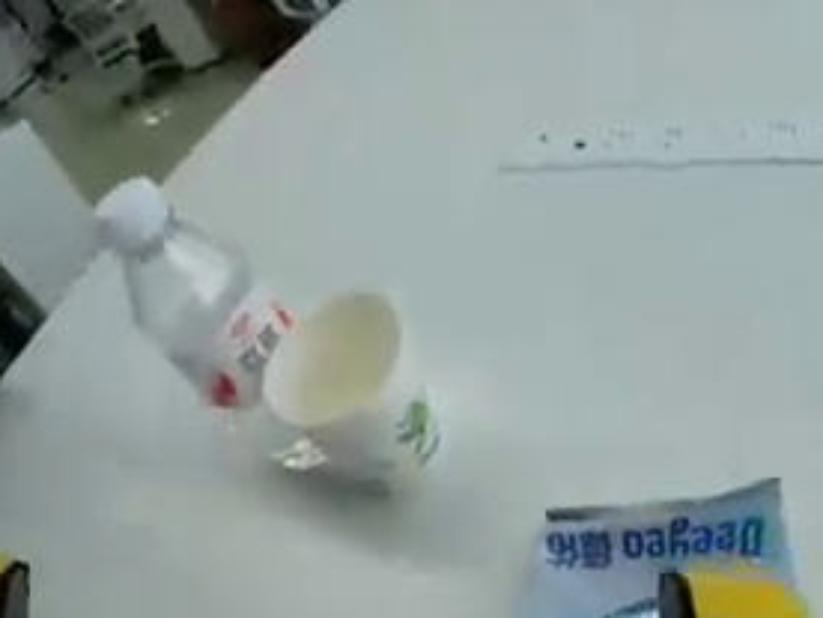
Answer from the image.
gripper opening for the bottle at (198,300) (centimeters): 6
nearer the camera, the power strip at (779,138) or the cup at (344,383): cup
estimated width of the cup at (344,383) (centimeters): 6
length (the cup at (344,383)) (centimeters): 9
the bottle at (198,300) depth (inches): 11
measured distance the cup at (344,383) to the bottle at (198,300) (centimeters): 7
